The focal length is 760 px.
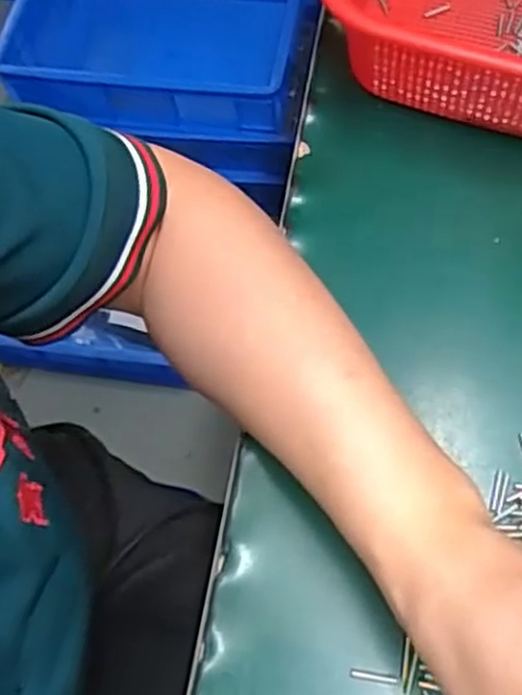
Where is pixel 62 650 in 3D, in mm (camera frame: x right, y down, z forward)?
(-69, 106, 299)

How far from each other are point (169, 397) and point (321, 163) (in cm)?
78.8

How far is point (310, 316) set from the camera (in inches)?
12.28

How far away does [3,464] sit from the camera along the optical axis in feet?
0.915

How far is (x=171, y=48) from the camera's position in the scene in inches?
49.00

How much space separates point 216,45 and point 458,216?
97.7 centimetres

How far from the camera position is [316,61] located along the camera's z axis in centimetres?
42.9

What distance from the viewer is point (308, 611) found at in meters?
0.329

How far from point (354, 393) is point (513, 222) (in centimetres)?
15.2

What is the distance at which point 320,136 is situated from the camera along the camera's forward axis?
1.337 feet

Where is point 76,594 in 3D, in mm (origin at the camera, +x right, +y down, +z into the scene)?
(-66, 89, 306)

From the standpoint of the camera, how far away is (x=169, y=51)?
4.085 ft

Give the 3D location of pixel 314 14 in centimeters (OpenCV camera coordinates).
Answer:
(9.1, -55.6, 119.2)

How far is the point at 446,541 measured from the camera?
0.256 metres

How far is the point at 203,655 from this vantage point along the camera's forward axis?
0.316 metres
